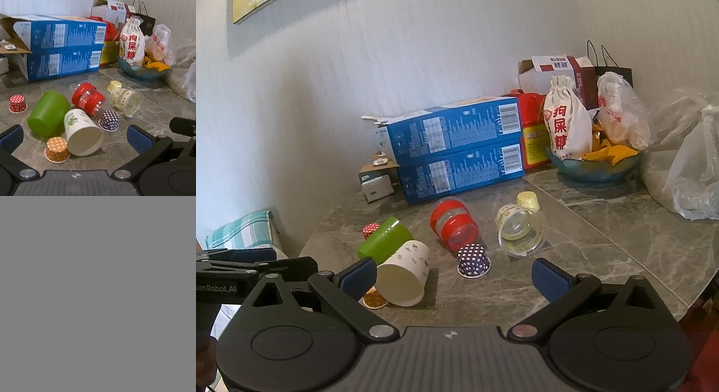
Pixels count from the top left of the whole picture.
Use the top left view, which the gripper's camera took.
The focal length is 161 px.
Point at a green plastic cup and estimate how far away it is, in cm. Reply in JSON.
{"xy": [49, 113], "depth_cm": 31.8}
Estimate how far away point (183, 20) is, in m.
0.76
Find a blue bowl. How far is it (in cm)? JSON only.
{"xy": [141, 70], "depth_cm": 56.9}
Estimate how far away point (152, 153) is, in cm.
7.3
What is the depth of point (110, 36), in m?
0.69
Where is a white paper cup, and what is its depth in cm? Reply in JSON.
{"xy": [83, 134], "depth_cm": 27.5}
